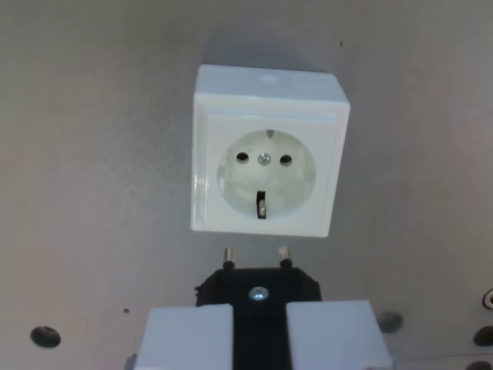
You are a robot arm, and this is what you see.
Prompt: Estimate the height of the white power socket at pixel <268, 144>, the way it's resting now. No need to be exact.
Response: around 5 centimetres

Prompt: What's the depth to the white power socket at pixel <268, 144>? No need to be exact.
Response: around 19 centimetres

